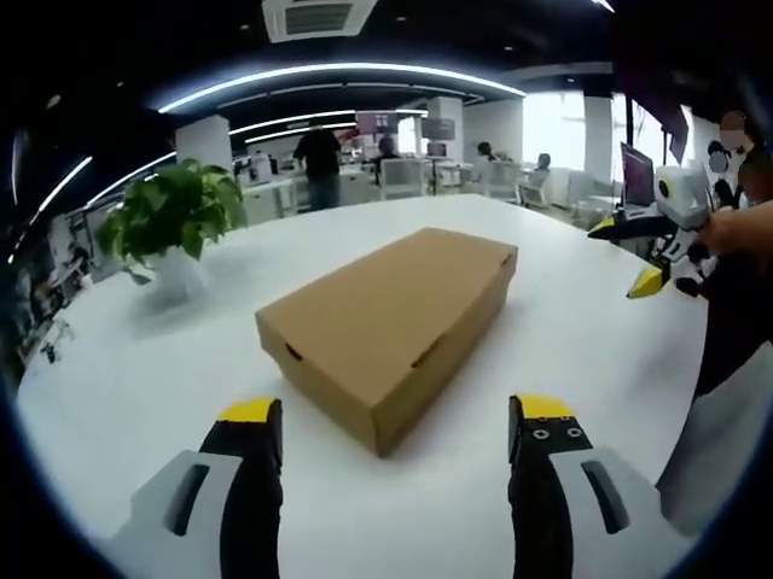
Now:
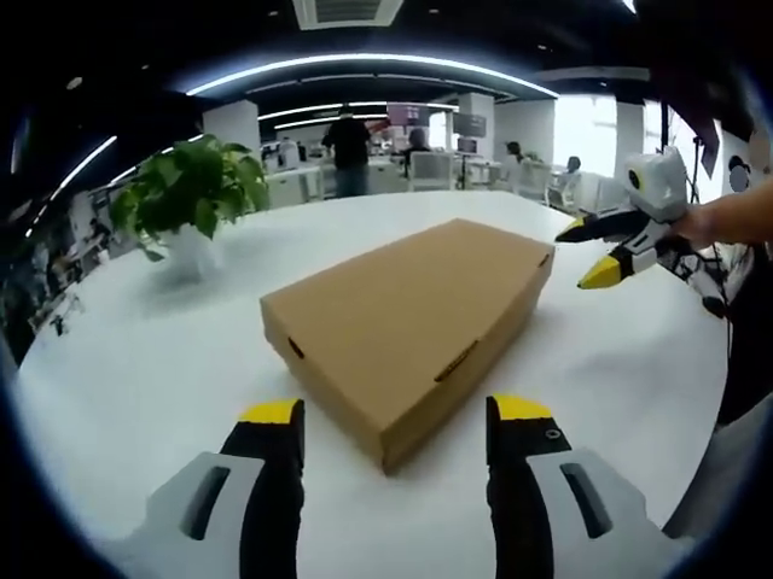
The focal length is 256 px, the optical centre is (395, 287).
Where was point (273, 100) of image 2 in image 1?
[243, 114]
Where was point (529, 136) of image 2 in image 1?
[498, 136]
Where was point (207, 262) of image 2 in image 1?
[194, 282]
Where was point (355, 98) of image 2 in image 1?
[324, 108]
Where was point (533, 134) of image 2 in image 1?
[502, 133]
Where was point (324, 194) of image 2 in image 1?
[297, 207]
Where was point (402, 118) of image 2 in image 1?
[371, 127]
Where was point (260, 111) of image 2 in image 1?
[231, 126]
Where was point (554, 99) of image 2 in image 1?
[522, 98]
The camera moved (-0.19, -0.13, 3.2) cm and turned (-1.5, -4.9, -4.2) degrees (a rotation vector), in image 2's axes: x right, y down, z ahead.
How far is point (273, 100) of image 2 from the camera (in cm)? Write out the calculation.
Same point in image 1: (243, 114)
Lens distortion: too large to triangulate
Estimated depth ≈ 418.4 cm
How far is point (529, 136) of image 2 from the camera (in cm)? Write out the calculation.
Same point in image 1: (498, 136)
Lens distortion: too large to triangulate
Estimated depth ≈ 459.8 cm
